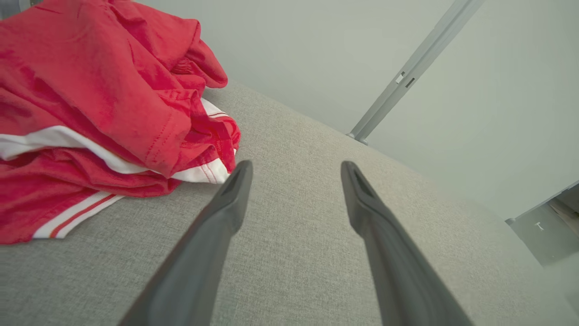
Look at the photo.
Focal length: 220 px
<question>Give the depth of the spot at pixel (299, 242) relative to the camera. (in cm)</question>
<answer>Looks like 21.5 cm.</answer>
<question>What's the length of the vector from the spot at pixel (266, 294) to the spot at pixel (515, 210) in cm?</question>
<answer>Around 139.4 cm, point to point.</answer>
<question>How much distance separates the camera from the spot at pixel (56, 97) in cm?</question>
<answer>It's roughly 13.7 cm from the lens.</answer>
<question>What distance is there between the spot at pixel (56, 97) and the spot at pixel (125, 103) in cm?</question>
<answer>It's about 5.0 cm.</answer>
<question>Which object, the spot at pixel (515, 210) or the spot at pixel (102, 230), has more distance to the camera?</question>
<answer>The spot at pixel (515, 210) is farther.</answer>
<question>Is the distance from the camera to the spot at pixel (266, 294) smaller than the distance from the camera to the spot at pixel (125, 103)? Write 1 for yes and 0 for no.</question>
<answer>0</answer>
<question>Length of the straight line joining the spot at pixel (102, 230) and the spot at pixel (224, 98) in cm?</question>
<answer>roughly 23.9 cm</answer>
<question>Estimate the distance between the camera and the spot at pixel (224, 98). (in cm)</question>
<answer>Roughly 34.1 cm.</answer>
